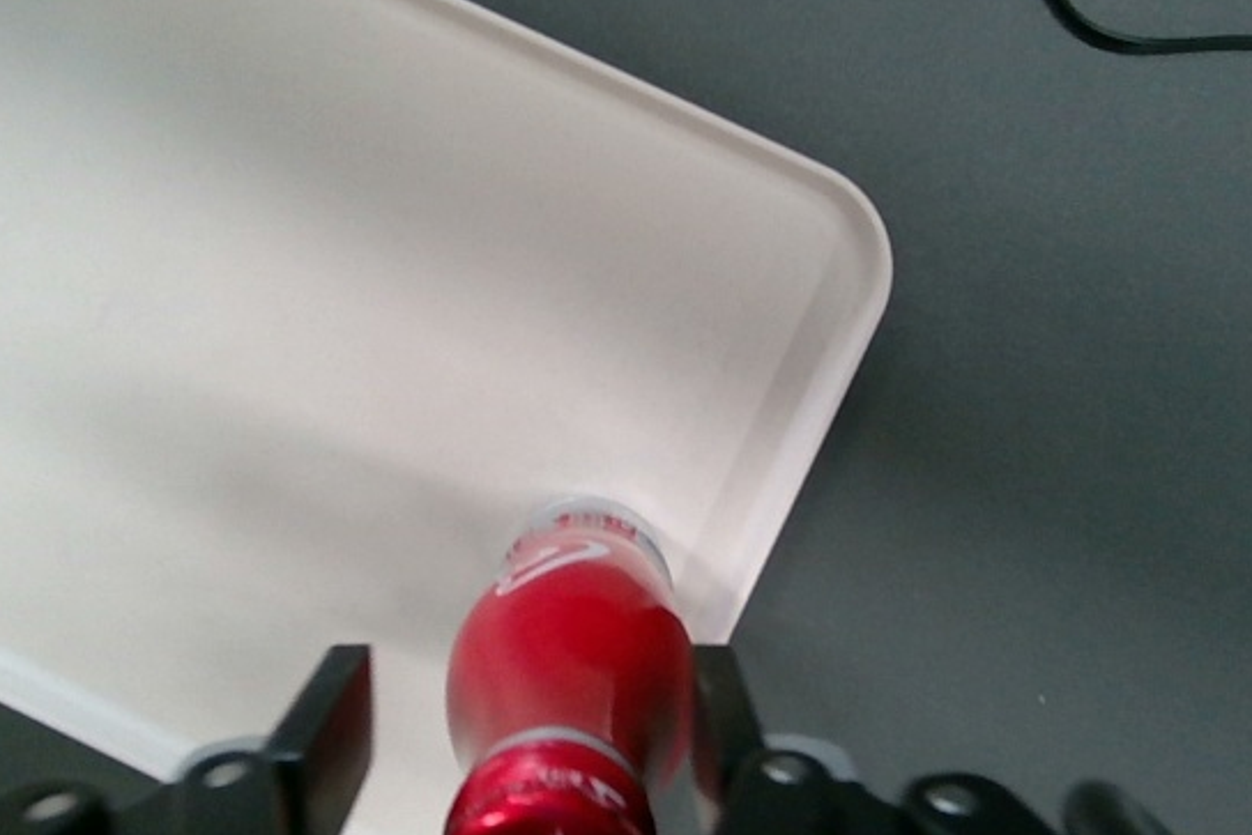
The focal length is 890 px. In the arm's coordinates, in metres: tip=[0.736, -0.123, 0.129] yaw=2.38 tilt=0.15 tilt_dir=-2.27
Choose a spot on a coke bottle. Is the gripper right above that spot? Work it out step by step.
Coke bottle: pixel (569, 663)
Where the gripper would land: (518, 685)
Error right in the picture ≈ 0.009 m
Error up in the picture ≈ 0.008 m
Picture right, in the arm's axes = (cos(yaw), sin(yaw)) = (cos(2.38), sin(2.38)) = (-0.724, 0.690)
Picture up, in the arm's axes = (-sin(yaw), cos(yaw)) = (-0.690, -0.724)
Move = error right * picture right + error up * picture up = 0.009 * (-0.724, 0.690) + 0.008 * (-0.690, -0.724) = (-0.012, 0.000) m
Target = tip + move = (0.736, -0.123) + (-0.012, 0.000) = (0.724, -0.123) m
Distance to move = sqrt((-0.012)^2 + 0.000^2) = 0.012 m
Lined up (within 0.02 m)? 0.012 < 0.02, so yes
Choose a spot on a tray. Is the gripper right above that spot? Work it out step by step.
Tray: pixel (176, 288)
Where the gripper would land: (518, 685)
Error right in the picture ≈ -0.122 m
Error up in the picture ≈ 0.088 m
Picture right, in the arm's axes = (cos(yaw), sin(yaw)) = (cos(2.38), sin(2.38)) = (-0.724, 0.690)
Picture up, in the arm's axes = (-sin(yaw), cos(yaw)) = (-0.690, -0.724)
Move = error right * picture right + error up * picture up = -0.122 * (-0.724, 0.690) + 0.088 * (-0.690, -0.724) = (0.028, -0.148) m
Target = tip + move = (0.736, -0.123) + (0.028, -0.148) = (0.764, -0.271) m
Distance to move = sqrt(0.028^2 + (-0.148)^2) = 0.151 m
Lined up (within 0.02 m)? 0.151 >= 0.02, so no
